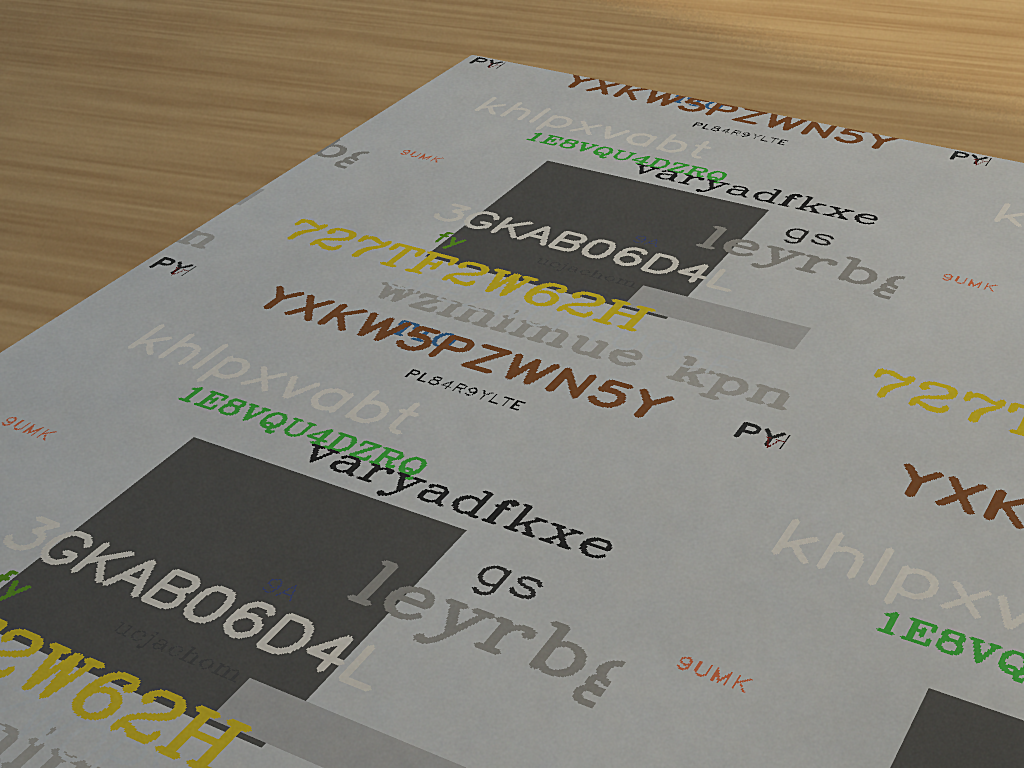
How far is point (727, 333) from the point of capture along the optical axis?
0.309m

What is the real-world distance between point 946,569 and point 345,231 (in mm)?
157

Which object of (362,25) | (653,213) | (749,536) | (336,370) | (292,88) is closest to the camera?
(749,536)

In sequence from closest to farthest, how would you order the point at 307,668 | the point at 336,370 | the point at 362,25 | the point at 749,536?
the point at 307,668 < the point at 749,536 < the point at 336,370 < the point at 362,25

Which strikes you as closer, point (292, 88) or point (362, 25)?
point (292, 88)

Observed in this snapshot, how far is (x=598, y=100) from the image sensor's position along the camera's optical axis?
0.409 metres

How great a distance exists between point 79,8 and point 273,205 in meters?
0.154

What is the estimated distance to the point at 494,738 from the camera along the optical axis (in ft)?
0.715

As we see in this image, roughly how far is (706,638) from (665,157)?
0.560 ft

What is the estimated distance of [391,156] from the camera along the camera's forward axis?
381 mm

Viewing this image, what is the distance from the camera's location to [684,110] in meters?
0.402

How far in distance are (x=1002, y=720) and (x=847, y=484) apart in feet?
0.186

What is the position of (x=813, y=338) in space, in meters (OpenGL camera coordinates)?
(0.058, 0.009, -0.307)

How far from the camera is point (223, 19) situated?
1.520 feet

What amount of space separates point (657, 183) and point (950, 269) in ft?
0.235

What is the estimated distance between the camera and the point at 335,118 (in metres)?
0.401

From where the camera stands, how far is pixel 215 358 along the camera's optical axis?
0.303 metres

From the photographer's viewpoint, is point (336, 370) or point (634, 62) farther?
point (634, 62)

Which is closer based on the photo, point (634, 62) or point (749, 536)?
point (749, 536)

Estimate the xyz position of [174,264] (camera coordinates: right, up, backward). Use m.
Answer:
(-0.071, 0.025, -0.335)

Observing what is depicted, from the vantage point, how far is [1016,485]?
0.266m

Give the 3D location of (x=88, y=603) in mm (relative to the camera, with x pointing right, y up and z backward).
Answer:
(-65, -34, -243)

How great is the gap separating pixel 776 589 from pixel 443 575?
0.051m
